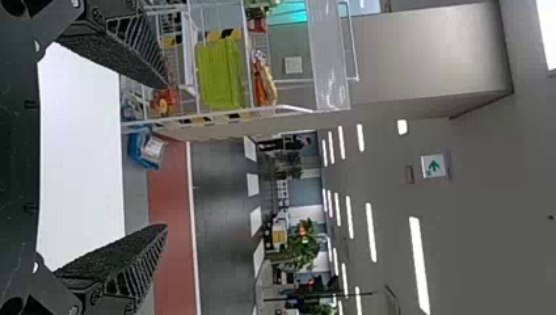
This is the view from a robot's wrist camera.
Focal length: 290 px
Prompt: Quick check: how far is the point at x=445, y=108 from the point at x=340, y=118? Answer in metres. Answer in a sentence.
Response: The distance is about 0.88 meters.

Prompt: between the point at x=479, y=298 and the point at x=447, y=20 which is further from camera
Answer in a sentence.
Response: I think the point at x=479, y=298.

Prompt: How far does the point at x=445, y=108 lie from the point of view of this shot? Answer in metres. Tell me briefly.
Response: Around 2.38 meters.

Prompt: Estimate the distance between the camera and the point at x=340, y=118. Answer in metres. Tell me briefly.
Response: Approximately 2.47 meters.

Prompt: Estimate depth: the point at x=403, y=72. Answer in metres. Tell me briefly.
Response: Around 2.05 meters.

